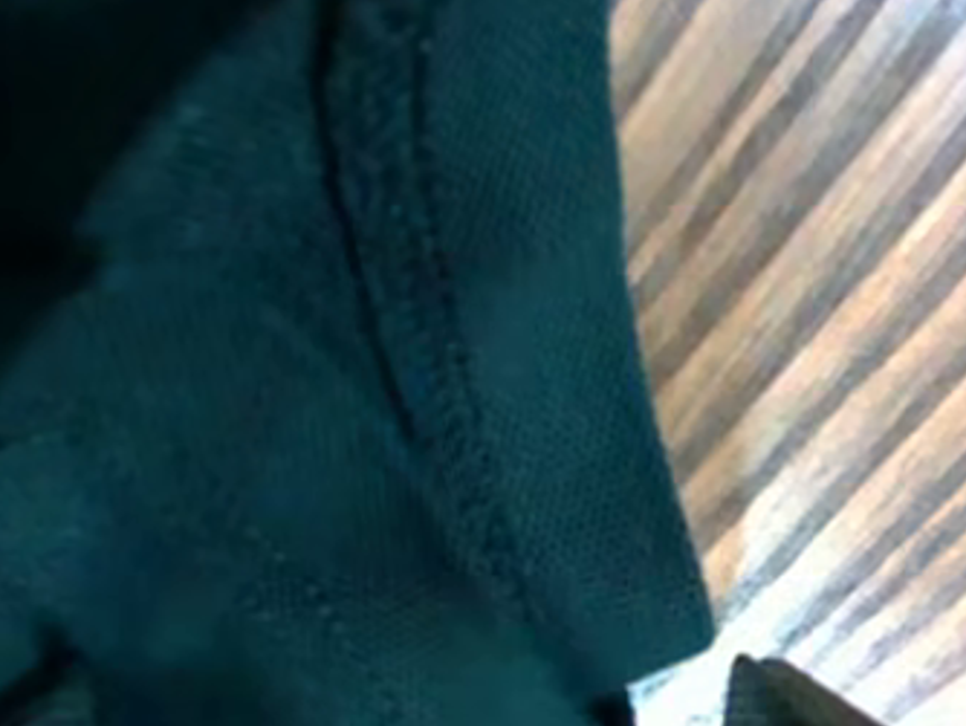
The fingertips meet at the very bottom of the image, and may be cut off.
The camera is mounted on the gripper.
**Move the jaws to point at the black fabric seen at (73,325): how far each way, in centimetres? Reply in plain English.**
Relative to where the gripper currently aims, the black fabric seen at (73,325) lies 3.0 centimetres left and 4.0 centimetres up.

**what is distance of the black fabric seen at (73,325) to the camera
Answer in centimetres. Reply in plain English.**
The camera is separated from the black fabric seen at (73,325) by 8.0 centimetres.

